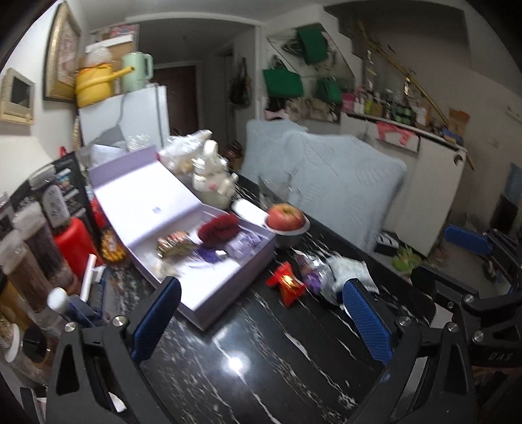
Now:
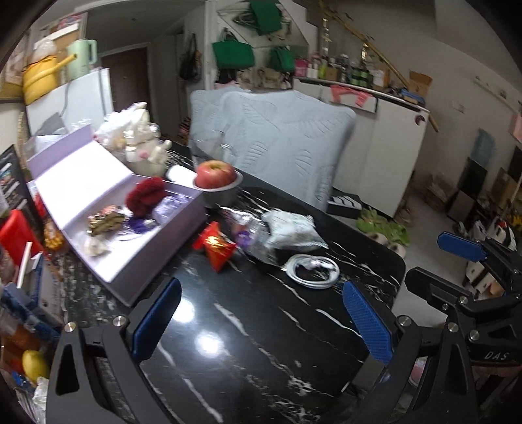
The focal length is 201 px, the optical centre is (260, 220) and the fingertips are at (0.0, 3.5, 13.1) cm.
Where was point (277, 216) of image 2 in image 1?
[341, 263]
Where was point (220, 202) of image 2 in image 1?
[289, 243]
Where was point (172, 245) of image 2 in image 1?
[247, 279]
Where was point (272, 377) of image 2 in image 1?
[327, 393]
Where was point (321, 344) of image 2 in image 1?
[366, 369]
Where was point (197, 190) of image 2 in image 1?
[271, 231]
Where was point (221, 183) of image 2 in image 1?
[292, 227]
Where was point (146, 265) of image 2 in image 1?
[225, 296]
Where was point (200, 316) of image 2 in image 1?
[272, 343]
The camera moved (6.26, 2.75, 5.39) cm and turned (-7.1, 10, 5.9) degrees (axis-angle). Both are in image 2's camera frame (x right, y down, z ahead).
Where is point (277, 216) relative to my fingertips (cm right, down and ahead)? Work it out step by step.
In image 1: (341, 263)
Lens distortion: too large to triangulate
Estimated depth ≈ 30.9 cm
Right of the camera = (x − centre x) × depth ÷ focal length = (277 − 260) × 30.9 ÷ 201 = 2.6 cm
Down from the camera = (y − centre y) × depth ÷ focal length = (216 − 220) × 30.9 ÷ 201 = -0.6 cm
Offset = (right, down, depth) − fingertips = (2.6, -0.6, 30.9) − (0.0, 3.5, 13.1) = (2.6, -4.1, 17.8) cm
Is that point where the fingertips would close? no
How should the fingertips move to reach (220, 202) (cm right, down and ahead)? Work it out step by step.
In image 1: (289, 243)
Lens distortion: small
With the camera's turn undone = (289, 243) rotated by (7.1, -10, -5.9) degrees = (255, 217)
Disparity in x = 255 − 220 = 35 px
Pixels from centre = 255 − 260 = -5 px
Depth = (focal length × move right − pixels from centre × move ahead) ÷ disparity = (201 × 6.26 − (-5) × 5.39) ÷ 35 = (1258.26 − (-26.95)) ÷ 35 = 1285.21 ÷ 35 = 36.7 cm
Right of the camera ≈ -7.4 cm
Down from the camera ≈ -3.5 cm
Offset = (right, down, depth) − fingertips = (-7.4, -3.5, 36.7) − (0.0, 3.5, 13.1) = (-7.4, -7.0, 23.6) cm
Is that point where the fingertips would close? no
